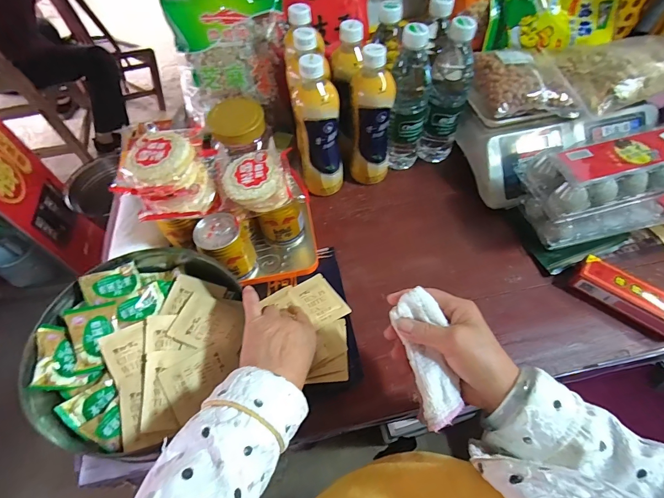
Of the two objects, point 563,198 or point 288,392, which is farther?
point 563,198

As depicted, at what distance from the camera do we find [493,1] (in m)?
0.551

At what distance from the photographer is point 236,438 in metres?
0.278

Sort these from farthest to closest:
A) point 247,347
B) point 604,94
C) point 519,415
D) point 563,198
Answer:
point 604,94 > point 563,198 > point 247,347 > point 519,415

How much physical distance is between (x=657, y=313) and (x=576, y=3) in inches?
17.99

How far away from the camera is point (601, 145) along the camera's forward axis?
1.394ft

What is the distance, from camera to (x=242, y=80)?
23.00 inches

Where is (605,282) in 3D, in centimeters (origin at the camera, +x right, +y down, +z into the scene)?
(33.1, 4.0, 41.7)

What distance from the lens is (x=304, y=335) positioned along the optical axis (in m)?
0.378

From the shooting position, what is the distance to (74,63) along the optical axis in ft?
4.707

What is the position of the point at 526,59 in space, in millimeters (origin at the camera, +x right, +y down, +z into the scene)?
(278, -269, 505)

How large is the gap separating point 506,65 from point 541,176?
17.8 centimetres

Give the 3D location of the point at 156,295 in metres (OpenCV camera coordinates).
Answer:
(-0.210, 0.057, 0.446)

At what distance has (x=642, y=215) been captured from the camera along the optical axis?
45.1 centimetres

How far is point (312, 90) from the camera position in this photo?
1.503 feet

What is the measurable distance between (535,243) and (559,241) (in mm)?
34

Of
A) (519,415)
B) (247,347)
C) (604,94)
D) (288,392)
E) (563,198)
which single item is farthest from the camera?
(604,94)

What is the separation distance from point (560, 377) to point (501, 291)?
0.123 meters

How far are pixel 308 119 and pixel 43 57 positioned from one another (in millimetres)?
1443

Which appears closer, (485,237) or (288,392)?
(288,392)

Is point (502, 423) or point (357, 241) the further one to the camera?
point (357, 241)

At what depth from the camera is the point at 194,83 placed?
58.4 cm

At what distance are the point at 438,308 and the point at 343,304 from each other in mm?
170
